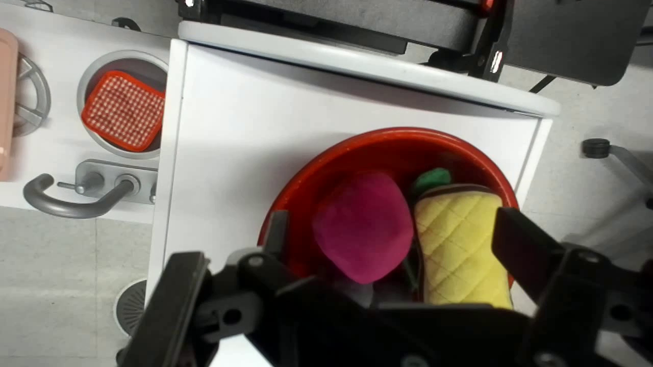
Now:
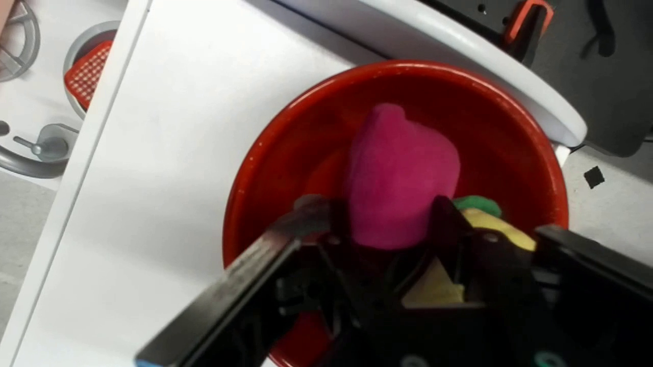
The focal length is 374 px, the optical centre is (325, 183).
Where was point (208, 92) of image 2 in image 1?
[245, 149]
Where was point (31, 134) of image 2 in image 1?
[68, 174]
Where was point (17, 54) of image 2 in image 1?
[33, 106]
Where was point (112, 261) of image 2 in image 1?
hidden
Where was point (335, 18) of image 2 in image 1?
[336, 69]
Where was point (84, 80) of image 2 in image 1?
[100, 115]
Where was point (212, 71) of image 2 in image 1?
[245, 132]
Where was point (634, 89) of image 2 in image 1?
[613, 21]
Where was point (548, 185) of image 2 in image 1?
moved
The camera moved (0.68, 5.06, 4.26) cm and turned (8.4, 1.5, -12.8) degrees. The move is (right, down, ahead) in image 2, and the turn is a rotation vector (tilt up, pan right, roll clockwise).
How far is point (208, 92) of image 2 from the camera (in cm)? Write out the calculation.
Match in image 1: (245, 149)
Lens distortion: small
Corrected for the turn = (245, 149) rotated by (-8.4, -1.5, 12.8) degrees = (239, 185)
Shift in y = 185 - 92 = 93 px
Pixels from centre = 185 - 183 = 2 px
Depth = (focal length · move down - pixels from centre · move ahead) / shift = (374 · 5.06 - 2 · 4.26) / 93 = (1892.44 - 8.52) / 93 = 1883.92 / 93 = 20.3 cm
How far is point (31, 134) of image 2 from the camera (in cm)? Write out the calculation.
Match in image 1: (68, 174)
Lens distortion: small
Corrected for the turn = (68, 174) rotated by (-8.4, -1.5, 12.8) degrees = (57, 170)
Shift in y = 170 - 134 = 36 px
Pixels from centre = 170 - 183 = -13 px
Depth = (focal length · move down - pixels from centre · move ahead) / shift = (374 · 5.06 - (-13) · 4.26) / 36 = (1892.44 - (-55.38)) / 36 = 1947.82 / 36 = 54.1 cm
